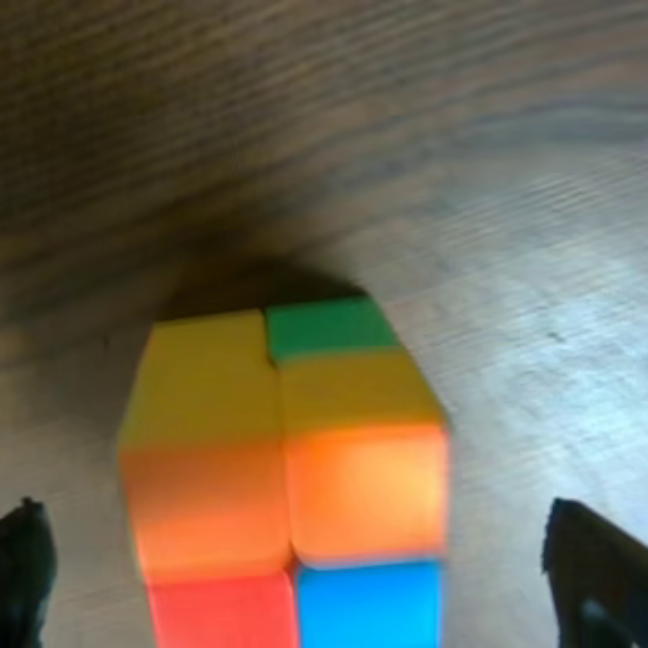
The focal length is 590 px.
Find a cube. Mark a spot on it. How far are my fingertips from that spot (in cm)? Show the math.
Where the fingertips would meet: pixel (283, 536), depth ≈ 9.5 cm
Cube: pixel (368, 605), depth ≈ 9.4 cm
Forward = object depth − fingertip depth = 9.4 − 9.5 = -0.1 cm
Right of the fingertips ≈ 1.4 cm
Down from the fingertips ≈ 1.1 cm
Straight-line distance = √(forward² + right² + down²) = √((-0.1)² + 1.4² + 1.1²) = 1.8 cm
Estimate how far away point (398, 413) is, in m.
0.086
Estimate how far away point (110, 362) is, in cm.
13.3
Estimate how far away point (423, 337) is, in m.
0.135
